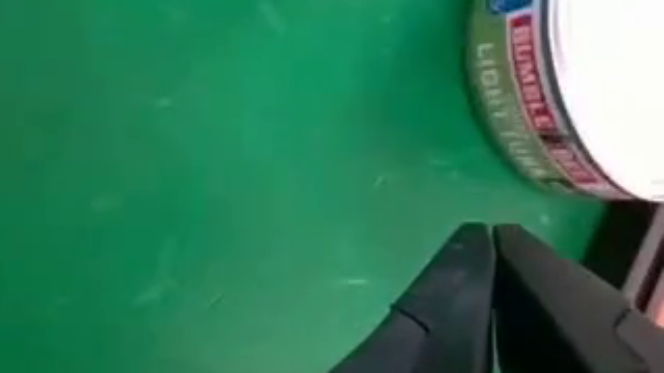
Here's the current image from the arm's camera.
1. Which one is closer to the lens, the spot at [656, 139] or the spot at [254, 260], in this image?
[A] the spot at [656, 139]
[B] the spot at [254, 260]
[B] the spot at [254, 260]
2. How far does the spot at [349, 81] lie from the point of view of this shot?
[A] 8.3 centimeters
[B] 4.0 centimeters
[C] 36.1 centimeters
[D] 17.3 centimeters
[D] 17.3 centimeters
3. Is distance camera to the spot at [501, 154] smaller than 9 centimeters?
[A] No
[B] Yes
[A] No
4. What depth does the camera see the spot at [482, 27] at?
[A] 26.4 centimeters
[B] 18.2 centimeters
[B] 18.2 centimeters
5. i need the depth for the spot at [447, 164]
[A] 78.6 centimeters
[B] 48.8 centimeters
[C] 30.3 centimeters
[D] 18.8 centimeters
[D] 18.8 centimeters
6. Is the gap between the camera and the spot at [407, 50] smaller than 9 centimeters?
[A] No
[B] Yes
[A] No
